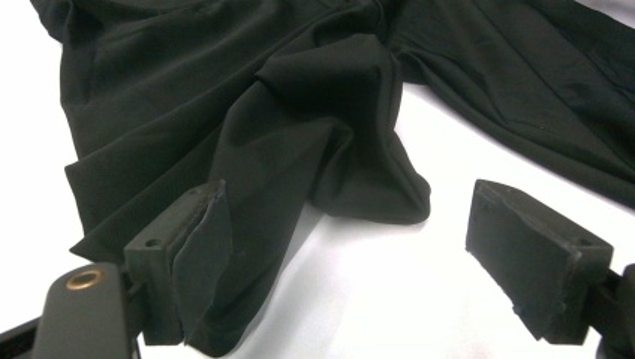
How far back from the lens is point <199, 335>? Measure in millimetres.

Its depth is about 103 mm.

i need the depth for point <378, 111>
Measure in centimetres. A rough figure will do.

I'd say 16 cm.

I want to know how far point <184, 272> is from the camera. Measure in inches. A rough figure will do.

Point <184, 272> sits about 3 in away.

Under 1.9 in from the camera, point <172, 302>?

nope

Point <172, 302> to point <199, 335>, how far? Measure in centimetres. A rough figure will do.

approx 5 cm

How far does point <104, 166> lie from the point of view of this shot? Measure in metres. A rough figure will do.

Maybe 0.14 m.

